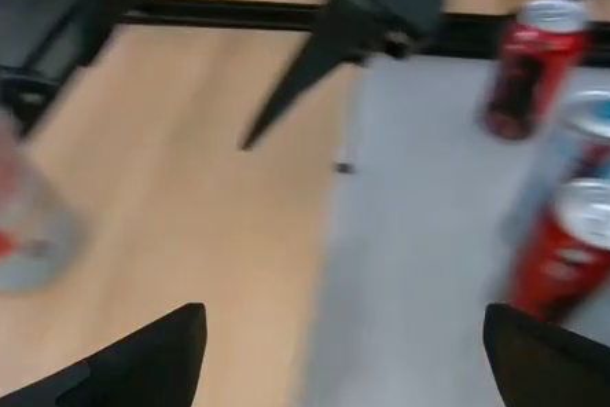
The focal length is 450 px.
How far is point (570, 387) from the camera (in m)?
0.08
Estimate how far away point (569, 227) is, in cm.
25.7
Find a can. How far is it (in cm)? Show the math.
Position in the image: (541, 48)
Opposite edges: (502, 46), (560, 82)
Size in pixels = √((560 - 502)² + (82 - 46)²) = 68 px
Physical size ≈ 6.2 cm
Depth = focal length × physical size / size in pixels = 450 × 6.2 / 68 = 41.0 cm
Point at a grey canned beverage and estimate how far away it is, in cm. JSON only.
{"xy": [606, 121], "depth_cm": 29.2}
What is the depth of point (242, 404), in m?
0.18
